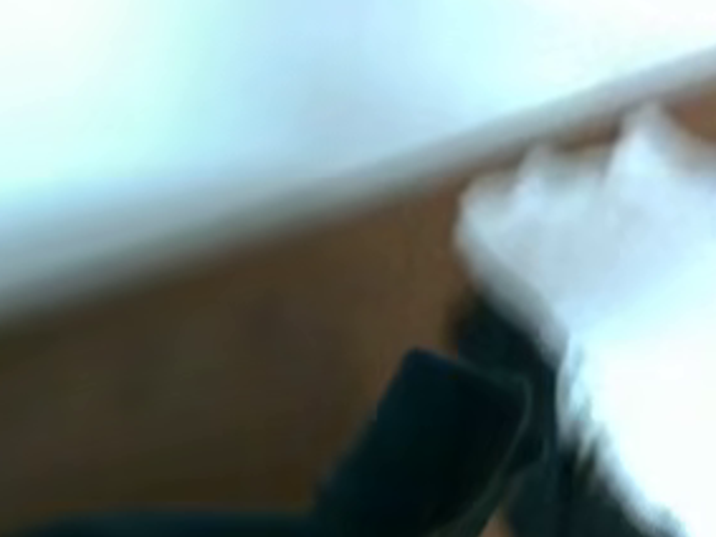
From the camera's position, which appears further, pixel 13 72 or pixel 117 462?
pixel 117 462

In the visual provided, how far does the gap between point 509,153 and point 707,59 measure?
16.3cm

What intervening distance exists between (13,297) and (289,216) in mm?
198

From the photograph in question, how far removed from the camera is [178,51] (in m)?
0.44

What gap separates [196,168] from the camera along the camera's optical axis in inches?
20.54

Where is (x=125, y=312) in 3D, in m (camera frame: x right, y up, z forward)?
(-0.161, -0.031, 0.569)

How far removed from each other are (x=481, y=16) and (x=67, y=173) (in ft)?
0.86

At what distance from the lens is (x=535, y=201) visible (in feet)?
1.80

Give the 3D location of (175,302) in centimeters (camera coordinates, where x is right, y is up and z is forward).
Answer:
(-12.5, -2.4, 56.9)

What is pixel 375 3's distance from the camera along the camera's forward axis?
0.46m

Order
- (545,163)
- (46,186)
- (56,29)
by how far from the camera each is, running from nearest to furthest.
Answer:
(56,29), (46,186), (545,163)

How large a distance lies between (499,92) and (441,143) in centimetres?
5.4

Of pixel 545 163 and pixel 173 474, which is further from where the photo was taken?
pixel 545 163

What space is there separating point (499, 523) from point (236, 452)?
16.8 cm

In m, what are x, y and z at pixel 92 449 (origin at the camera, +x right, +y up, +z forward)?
(-0.170, -0.116, 0.523)

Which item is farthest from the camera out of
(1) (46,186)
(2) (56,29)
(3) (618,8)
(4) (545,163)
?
(4) (545,163)

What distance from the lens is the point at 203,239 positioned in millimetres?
583

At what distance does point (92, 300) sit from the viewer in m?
0.58

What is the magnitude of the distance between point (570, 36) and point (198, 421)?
0.34 m

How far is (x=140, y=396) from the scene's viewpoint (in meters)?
0.54

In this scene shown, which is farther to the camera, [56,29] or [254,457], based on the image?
[254,457]

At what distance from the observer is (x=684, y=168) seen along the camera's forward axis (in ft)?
1.77

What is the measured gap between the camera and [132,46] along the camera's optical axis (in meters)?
0.43
